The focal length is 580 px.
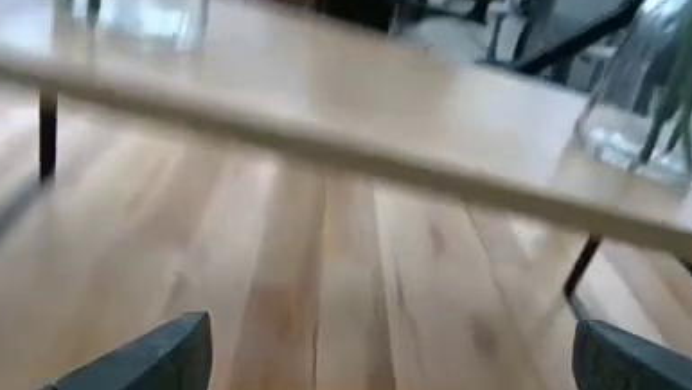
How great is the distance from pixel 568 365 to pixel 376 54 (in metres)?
0.228

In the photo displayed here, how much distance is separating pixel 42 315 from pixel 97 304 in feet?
0.088

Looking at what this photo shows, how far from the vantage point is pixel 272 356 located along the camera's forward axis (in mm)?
303

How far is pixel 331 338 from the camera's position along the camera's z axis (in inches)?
12.89

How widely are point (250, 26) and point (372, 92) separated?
0.270 feet

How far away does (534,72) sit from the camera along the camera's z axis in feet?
2.378

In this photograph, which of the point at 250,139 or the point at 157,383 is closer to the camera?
the point at 157,383

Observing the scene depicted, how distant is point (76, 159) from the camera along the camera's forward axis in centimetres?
42.7

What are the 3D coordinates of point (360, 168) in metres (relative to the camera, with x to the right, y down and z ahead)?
(0.005, -0.009, 0.198)

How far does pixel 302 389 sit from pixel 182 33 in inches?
6.89

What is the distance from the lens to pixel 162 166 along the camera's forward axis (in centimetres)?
45.5

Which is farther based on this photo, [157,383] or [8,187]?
[8,187]

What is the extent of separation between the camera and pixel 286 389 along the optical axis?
28.5cm

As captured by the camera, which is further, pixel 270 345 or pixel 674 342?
pixel 674 342

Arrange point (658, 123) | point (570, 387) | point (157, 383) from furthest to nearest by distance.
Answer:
1. point (570, 387)
2. point (658, 123)
3. point (157, 383)

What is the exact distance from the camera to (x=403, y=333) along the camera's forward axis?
0.350 metres

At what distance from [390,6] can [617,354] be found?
0.630 meters

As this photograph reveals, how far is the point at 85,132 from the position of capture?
1.537 feet

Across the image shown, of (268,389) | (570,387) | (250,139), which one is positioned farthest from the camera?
(570,387)

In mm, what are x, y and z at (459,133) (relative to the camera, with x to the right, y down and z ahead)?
(45, -24, 237)

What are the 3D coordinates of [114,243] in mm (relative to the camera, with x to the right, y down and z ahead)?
(-141, 30, 353)

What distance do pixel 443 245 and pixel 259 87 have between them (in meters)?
0.280

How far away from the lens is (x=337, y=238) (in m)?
0.429
